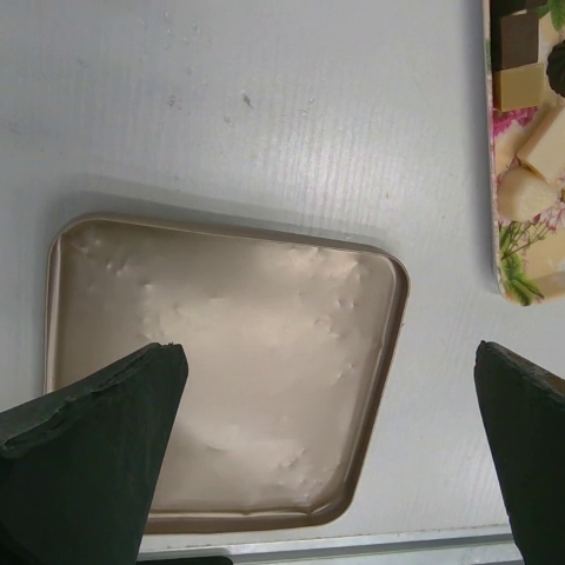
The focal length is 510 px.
### Say the brown block @ [519, 82] is blown leftward. Does it drift toward the edge or the middle of the image?
the middle

### Should an alarm that triggers when the brown block @ [519, 82] is right of the gripper in the camera view stay silent?
no

